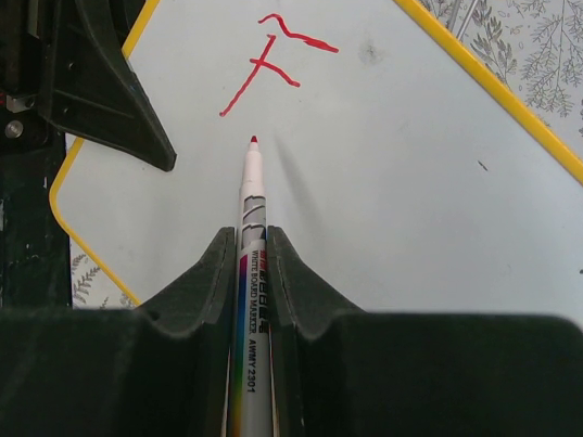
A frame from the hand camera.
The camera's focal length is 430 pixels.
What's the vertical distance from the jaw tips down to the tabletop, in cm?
23.7

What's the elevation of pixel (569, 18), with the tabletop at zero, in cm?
0.0

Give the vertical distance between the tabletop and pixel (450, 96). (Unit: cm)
21.4

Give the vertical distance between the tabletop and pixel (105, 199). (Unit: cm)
11.0

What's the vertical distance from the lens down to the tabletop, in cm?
38.5

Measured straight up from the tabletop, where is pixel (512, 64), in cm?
0.0

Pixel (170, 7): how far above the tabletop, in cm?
20.5

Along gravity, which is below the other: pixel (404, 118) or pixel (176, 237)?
pixel (176, 237)

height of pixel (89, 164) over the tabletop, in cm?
12.3

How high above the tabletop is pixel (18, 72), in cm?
18.8

